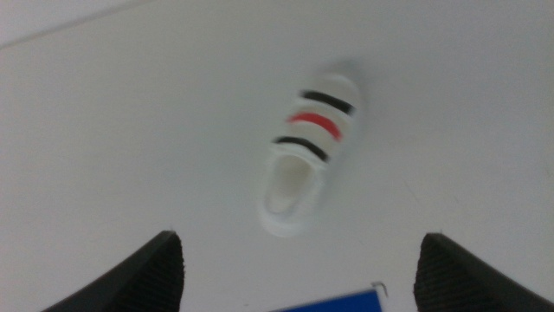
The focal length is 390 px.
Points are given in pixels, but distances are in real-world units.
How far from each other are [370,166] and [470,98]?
88 mm

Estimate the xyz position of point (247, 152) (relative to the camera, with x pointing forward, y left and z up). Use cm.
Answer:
(31.5, 2.4, 0.2)

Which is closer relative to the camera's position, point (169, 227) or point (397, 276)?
point (397, 276)

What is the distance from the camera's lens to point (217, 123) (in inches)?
12.76

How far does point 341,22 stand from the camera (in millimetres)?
327

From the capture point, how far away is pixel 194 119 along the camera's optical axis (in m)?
0.329

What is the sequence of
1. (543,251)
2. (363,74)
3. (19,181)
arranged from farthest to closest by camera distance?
(19,181) → (363,74) → (543,251)

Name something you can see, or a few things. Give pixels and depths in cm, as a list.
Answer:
- shoe (305,166): 29.2 cm

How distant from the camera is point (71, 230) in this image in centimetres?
33.7

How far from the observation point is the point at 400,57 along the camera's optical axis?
31.0cm

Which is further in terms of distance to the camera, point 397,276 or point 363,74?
point 363,74

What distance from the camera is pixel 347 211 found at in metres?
0.298

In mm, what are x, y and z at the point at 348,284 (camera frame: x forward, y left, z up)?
(289, -52, -95)

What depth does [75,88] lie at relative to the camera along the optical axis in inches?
14.06

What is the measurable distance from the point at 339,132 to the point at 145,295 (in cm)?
21.8

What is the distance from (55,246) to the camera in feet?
1.109

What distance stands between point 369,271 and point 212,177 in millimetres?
141

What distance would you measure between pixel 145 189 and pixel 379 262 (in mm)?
195
